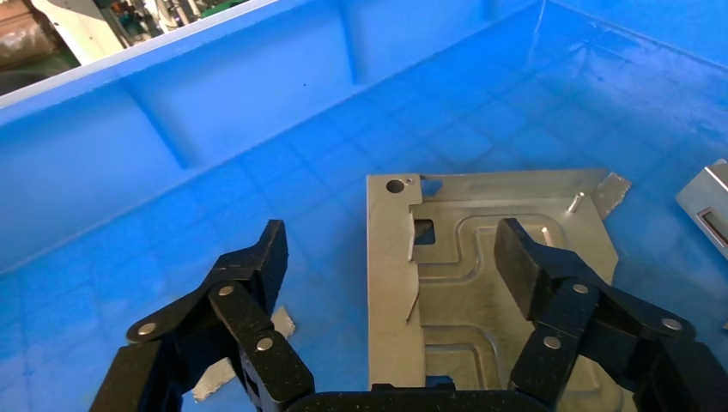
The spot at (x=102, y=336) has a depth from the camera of 25.1 centimetres.
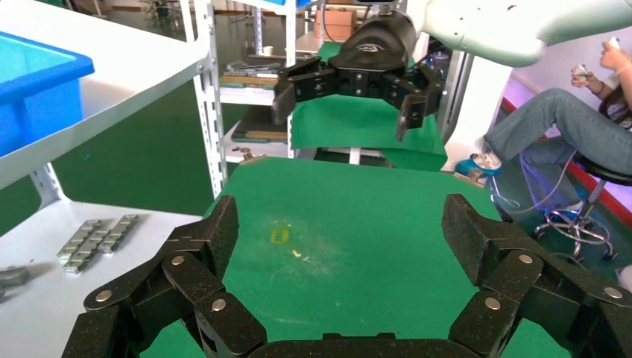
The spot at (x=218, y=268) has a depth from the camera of 12.6 centimetres.
